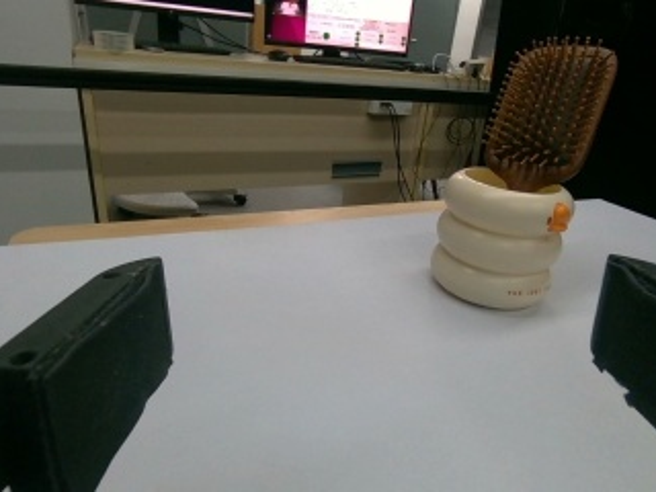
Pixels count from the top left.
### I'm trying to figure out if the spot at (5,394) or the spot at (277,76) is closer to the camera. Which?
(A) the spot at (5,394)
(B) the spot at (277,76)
(A)

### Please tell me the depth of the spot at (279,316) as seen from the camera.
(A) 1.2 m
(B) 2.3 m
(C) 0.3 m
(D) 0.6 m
(C)

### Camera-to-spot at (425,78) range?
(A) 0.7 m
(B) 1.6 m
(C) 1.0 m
(B)

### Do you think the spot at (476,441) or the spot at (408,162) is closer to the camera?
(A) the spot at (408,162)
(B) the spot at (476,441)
(B)

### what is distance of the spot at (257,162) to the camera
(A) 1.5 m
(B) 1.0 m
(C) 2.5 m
(A)

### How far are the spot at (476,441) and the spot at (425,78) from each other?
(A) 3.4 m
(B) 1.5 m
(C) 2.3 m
(B)

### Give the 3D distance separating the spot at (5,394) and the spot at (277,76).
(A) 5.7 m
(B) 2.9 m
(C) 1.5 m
(C)

